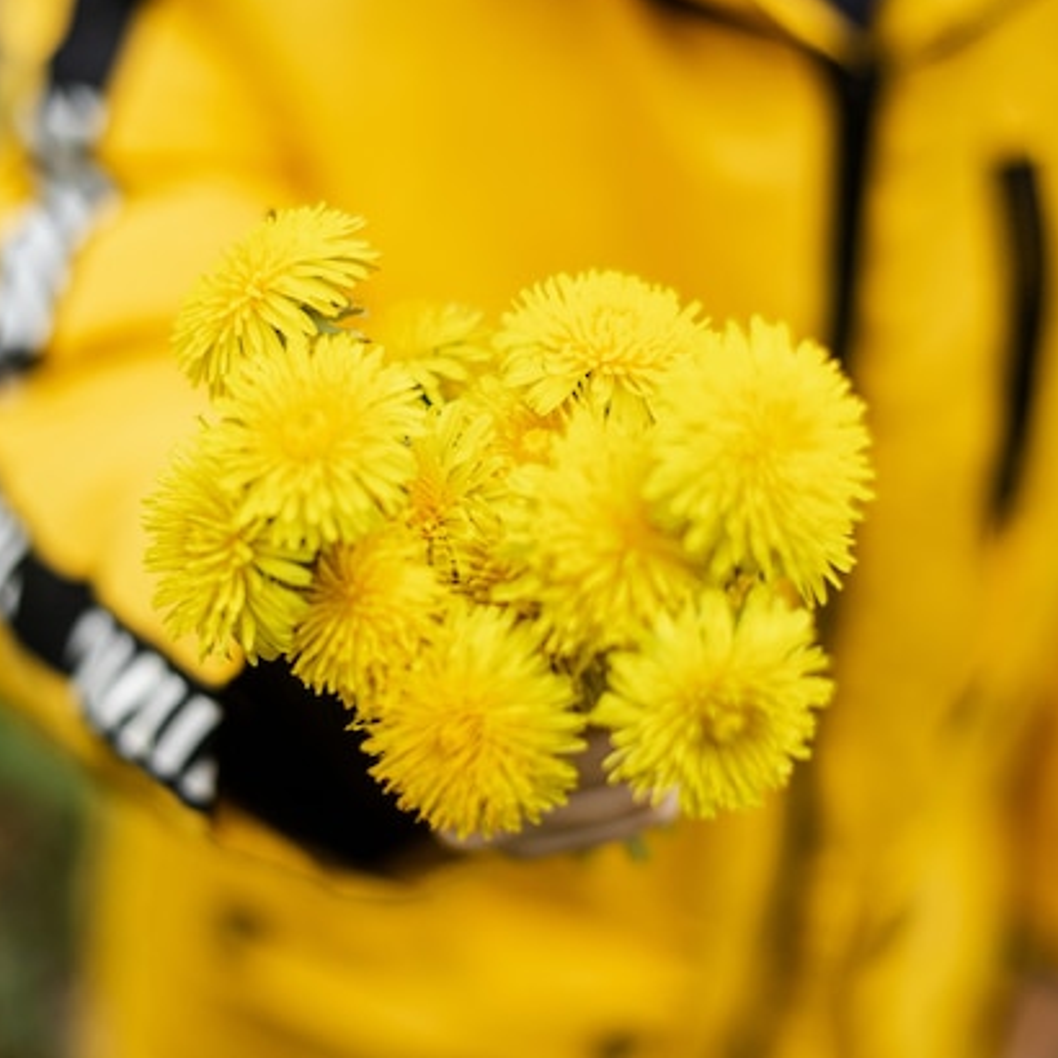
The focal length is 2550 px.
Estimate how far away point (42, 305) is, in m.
0.716
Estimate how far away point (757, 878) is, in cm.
78.0
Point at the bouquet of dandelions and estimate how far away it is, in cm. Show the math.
Location: (512, 522)
Endpoints: (202, 424), (811, 625)
Apparent size = sqrt((811 - 202)^2 + (625 - 424)^2) = 641 px
Physical size: about 10.4 cm
Distance = focal length * physical size / apparent size = 2550 * 10.4 / 641 = 41.4 cm
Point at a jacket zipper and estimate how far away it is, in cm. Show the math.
Location: (1020, 321)
Endpoints: (999, 522), (1025, 158)
Apparent size = sqrt((1025 - 999)^2 + (522 - 158)^2) = 365 px
Physical size: about 10.1 cm
Distance = focal length * physical size / apparent size = 2550 * 10.1 / 365 = 70.6 cm
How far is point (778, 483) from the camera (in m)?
0.409
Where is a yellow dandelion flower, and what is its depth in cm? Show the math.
Location: (762, 458)
Endpoints: (726, 334), (806, 599)
Apparent size = sqrt((806 - 726)^2 + (599 - 334)^2) = 277 px
Physical size: about 4.5 cm
Distance = focal length * physical size / apparent size = 2550 * 4.5 / 277 = 41.4 cm
